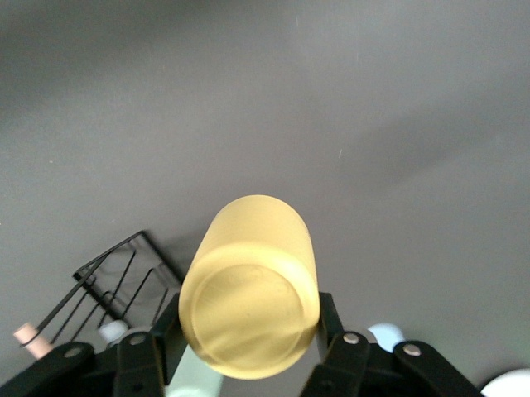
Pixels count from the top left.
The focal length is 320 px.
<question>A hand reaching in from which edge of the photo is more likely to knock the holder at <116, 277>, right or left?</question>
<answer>Left.</answer>
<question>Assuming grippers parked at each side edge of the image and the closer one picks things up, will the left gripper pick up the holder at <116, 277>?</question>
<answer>Yes.</answer>
